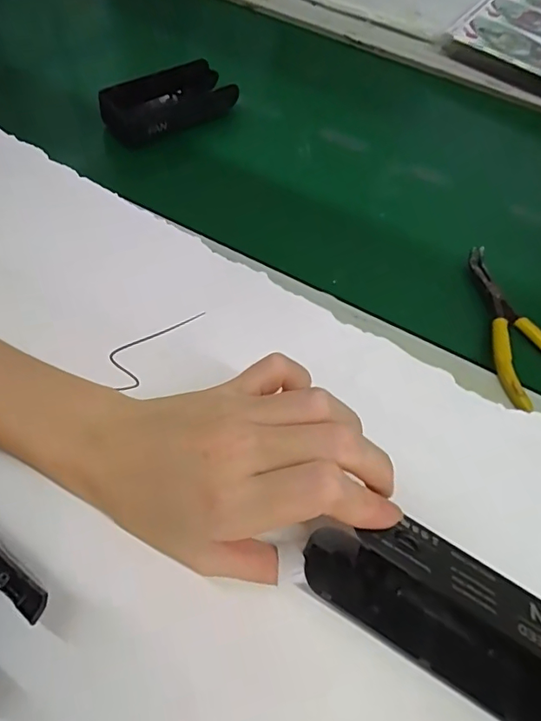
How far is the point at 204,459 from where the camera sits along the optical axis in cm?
19.2

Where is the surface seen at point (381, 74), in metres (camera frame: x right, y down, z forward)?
(0.103, -0.272, 0.464)

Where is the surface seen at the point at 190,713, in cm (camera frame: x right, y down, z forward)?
(-3.3, 13.8, 20.7)

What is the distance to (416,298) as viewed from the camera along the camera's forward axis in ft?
1.075

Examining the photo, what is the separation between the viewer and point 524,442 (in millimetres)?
281

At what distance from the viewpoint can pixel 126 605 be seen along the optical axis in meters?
0.216

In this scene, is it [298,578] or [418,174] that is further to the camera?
[418,174]

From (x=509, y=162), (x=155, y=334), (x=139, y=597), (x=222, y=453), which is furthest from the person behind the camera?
(x=509, y=162)

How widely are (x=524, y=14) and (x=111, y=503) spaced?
62.0 cm

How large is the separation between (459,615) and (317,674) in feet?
0.214

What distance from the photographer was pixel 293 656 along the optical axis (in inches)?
8.65

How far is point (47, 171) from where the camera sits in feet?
1.022

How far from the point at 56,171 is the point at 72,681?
28.2 centimetres

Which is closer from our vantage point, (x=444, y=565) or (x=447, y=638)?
(x=444, y=565)

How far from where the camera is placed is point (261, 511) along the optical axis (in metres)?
0.179

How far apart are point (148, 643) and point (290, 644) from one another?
59 millimetres

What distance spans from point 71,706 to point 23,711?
1.8 centimetres

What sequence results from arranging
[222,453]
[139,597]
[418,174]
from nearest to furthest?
[222,453] → [139,597] → [418,174]

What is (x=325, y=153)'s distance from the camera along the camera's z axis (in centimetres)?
40.6

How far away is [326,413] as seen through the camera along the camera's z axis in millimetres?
191

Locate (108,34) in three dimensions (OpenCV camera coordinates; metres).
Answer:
(-0.279, -0.563, 0.796)

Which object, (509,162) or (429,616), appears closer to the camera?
(429,616)
